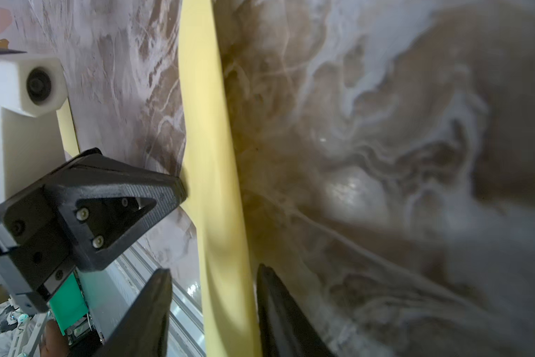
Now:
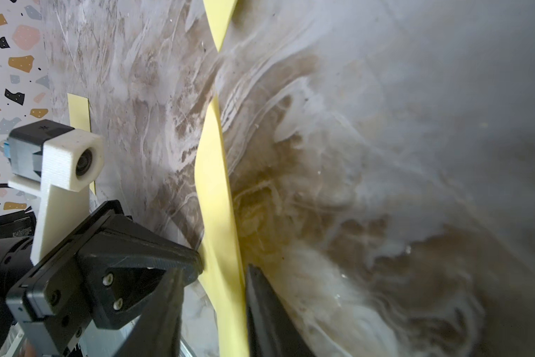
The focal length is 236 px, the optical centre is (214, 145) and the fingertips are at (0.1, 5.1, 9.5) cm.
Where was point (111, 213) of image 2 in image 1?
[87, 155]
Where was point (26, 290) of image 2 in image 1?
out of view
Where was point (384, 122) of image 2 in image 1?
out of view
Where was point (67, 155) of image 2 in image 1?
[12, 68]
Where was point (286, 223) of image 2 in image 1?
[256, 105]
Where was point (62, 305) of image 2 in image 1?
[28, 237]
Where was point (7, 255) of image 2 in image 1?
out of view
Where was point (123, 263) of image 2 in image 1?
[95, 193]
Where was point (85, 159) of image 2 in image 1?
[41, 83]
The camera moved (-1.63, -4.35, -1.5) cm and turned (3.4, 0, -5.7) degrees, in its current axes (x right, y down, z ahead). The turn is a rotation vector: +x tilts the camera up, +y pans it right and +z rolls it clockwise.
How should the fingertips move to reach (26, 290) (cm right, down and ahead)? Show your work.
Same point in image 1: out of view, so can't triangulate
Depth ≈ 14.1 cm
Right of the camera ≈ -11.3 cm
Down from the camera ≈ 8.1 cm
From the fingertips = (right, down, depth) - fingertips = (-11.3, 8.1, 14.1) - (0.1, 5.1, 9.5) = (-11.4, 3.0, 4.6) cm
Between the fingers? no
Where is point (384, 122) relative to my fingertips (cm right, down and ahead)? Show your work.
Same point in image 1: out of view, so can't triangulate
Depth ≈ 8.1 cm
Right of the camera = (x - centre x) × depth / focal length = (384 - 214) × 8.1 / 236 = 5.8 cm
Down from the camera = (y - centre y) × depth / focal length = (122 - 145) × 8.1 / 236 = -0.8 cm
From the fingertips = (right, down, depth) - fingertips = (5.8, -0.8, 8.1) - (0.1, 5.1, 9.5) = (5.7, -5.9, -1.4) cm
Between the fingers? no
